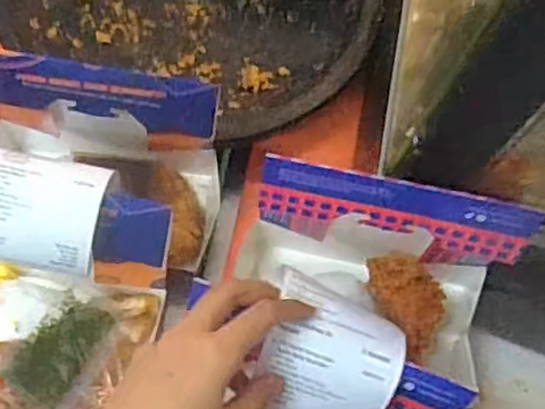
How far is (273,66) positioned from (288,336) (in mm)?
301

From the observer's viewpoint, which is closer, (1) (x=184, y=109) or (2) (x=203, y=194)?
(1) (x=184, y=109)

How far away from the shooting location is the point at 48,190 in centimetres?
42.2

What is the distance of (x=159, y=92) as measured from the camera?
0.486 m

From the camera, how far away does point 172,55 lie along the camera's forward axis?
0.646m

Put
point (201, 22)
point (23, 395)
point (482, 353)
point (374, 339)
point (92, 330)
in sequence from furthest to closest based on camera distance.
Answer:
point (201, 22)
point (482, 353)
point (92, 330)
point (23, 395)
point (374, 339)

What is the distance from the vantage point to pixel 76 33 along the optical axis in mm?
633

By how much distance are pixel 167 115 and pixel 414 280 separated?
0.729 ft

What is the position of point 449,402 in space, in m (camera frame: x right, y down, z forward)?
(0.102, 0.117, 0.421)

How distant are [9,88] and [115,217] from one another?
136mm

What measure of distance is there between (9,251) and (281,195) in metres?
0.185

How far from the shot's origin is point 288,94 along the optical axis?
61.9 cm

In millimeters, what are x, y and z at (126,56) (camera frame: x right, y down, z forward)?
(-134, -135, 636)

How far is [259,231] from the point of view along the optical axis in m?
0.598

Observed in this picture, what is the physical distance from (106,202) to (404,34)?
0.274m

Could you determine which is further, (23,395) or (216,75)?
(216,75)

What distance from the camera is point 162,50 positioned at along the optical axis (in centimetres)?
64.7

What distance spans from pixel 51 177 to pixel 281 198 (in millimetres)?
155

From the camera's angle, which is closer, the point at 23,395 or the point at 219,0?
the point at 23,395

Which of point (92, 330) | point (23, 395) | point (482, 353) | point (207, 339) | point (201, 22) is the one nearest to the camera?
point (207, 339)

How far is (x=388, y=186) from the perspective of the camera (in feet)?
1.553

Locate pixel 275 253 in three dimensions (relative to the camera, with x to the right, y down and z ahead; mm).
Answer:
(1, 43, 599)

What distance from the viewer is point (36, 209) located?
42.3cm
